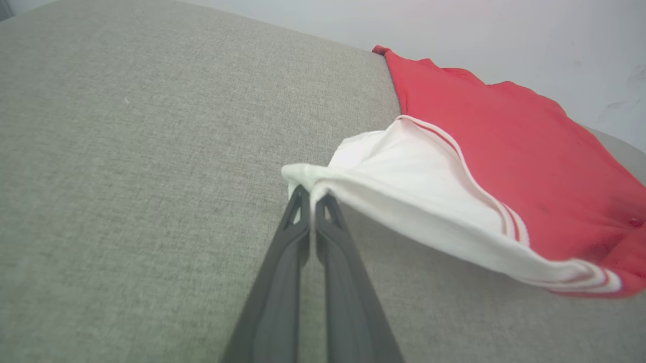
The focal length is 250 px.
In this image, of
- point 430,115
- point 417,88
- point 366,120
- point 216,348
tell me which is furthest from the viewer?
point 417,88

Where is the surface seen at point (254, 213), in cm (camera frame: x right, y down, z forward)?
(-3.7, 2.3, 13.7)

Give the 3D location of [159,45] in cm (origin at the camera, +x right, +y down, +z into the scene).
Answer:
(-15.1, -11.8, 22.4)

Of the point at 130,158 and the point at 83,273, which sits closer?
the point at 83,273

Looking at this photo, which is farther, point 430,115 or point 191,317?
point 430,115

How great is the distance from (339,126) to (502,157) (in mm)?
157

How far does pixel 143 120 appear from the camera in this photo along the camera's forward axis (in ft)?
0.520

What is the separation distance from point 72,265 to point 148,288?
3.5 cm

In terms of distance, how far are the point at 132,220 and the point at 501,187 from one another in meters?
0.250

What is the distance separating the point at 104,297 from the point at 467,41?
65.9 centimetres

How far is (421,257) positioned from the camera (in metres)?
0.145

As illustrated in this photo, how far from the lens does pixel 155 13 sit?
0.273 m

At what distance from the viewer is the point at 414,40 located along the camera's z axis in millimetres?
512

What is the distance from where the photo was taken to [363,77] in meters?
0.273

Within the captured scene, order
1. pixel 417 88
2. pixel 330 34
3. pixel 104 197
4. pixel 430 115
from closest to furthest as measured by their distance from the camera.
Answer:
pixel 104 197
pixel 430 115
pixel 417 88
pixel 330 34

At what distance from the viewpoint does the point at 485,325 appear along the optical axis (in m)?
0.131

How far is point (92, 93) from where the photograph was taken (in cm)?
16.6

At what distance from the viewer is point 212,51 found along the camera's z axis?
237mm

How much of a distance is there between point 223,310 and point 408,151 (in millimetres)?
154

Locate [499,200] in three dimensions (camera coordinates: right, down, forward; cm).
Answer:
(13.1, 2.1, 18.0)

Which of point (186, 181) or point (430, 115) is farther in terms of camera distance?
point (430, 115)

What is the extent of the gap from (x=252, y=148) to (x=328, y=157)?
5.3 cm

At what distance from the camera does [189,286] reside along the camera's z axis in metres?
0.110
